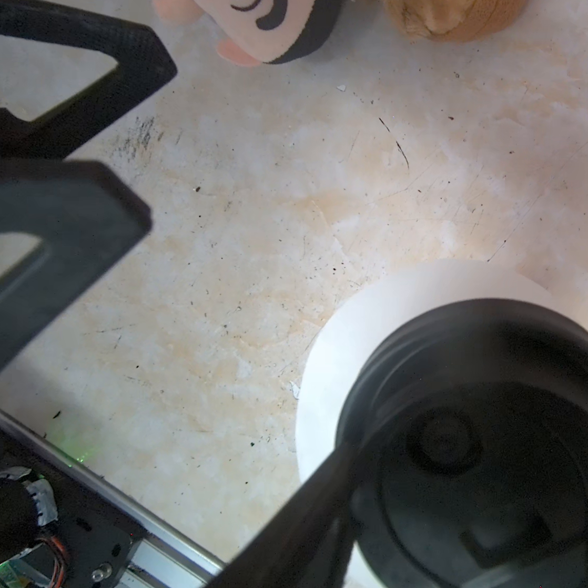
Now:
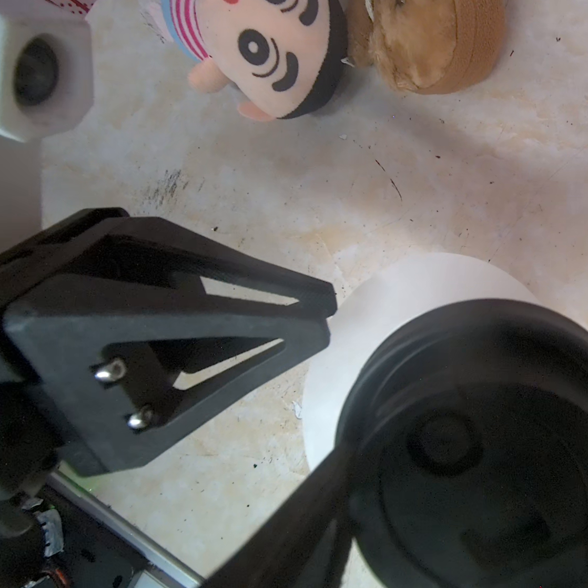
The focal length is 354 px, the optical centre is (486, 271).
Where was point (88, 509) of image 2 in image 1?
[79, 479]
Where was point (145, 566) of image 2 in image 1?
[144, 535]
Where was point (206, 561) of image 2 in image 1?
[206, 534]
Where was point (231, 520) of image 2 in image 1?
[229, 496]
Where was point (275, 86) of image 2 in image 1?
[260, 23]
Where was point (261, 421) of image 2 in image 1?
[257, 400]
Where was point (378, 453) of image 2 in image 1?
on the gripper
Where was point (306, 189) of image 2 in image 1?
[300, 148]
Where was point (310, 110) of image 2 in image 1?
[302, 53]
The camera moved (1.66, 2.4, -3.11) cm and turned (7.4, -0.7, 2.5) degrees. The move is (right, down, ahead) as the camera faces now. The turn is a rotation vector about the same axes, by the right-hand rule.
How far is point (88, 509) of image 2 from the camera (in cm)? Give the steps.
Same point in image 1: (79, 479)
Lens distortion: small, but non-square pixels can throw off triangulation
Estimated depth ≈ 32.0 cm
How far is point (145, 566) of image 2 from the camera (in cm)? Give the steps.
Same point in image 1: (144, 535)
Lens distortion: small, but non-square pixels can throw off triangulation
Estimated depth ≈ 31.2 cm
